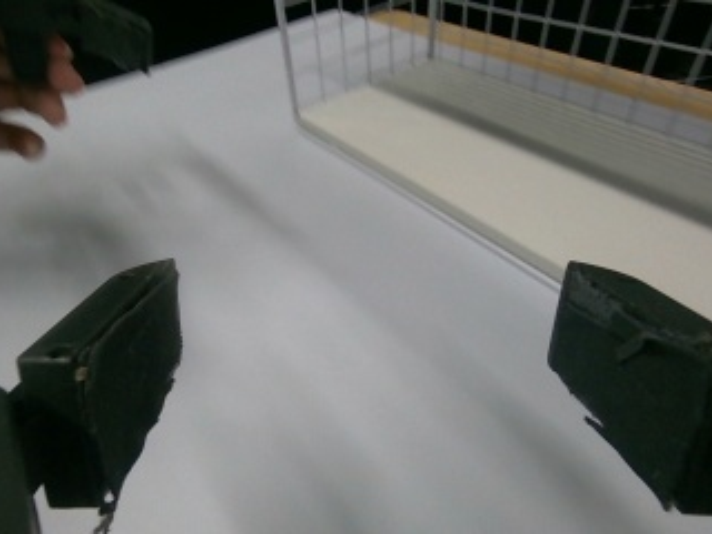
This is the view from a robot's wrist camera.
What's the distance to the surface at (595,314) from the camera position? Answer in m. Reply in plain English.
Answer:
The surface at (595,314) sits about 0.081 metres away.
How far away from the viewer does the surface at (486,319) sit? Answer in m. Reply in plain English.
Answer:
0.245 metres or so.
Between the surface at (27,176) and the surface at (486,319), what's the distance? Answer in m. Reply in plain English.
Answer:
That's roughly 0.360 metres.
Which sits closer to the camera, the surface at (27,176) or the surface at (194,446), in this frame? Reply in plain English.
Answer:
Going with the surface at (194,446).
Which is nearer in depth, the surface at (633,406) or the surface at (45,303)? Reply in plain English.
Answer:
It looks like the surface at (633,406) is nearer.
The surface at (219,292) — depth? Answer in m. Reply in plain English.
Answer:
That's 0.264 metres.
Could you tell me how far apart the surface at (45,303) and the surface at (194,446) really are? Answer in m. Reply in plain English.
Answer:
They're about 0.137 metres apart.
